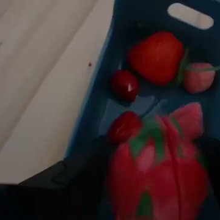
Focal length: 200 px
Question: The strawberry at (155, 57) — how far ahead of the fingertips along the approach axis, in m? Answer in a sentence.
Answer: To be level with the strawberry at (155, 57), the gripper must still advance 0.046 meters.

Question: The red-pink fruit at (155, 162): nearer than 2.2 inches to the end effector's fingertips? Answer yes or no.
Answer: yes

